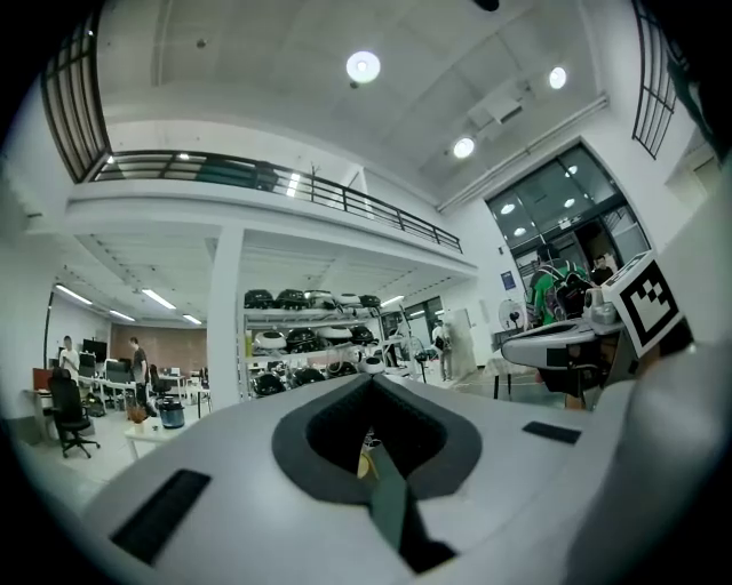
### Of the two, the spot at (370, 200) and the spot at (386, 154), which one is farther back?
The spot at (386, 154) is farther.

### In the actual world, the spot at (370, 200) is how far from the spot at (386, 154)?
About 6.9 ft.

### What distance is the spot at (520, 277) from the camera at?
12.1 ft from the camera.

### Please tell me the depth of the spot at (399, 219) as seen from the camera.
I'd say 10.7 ft.

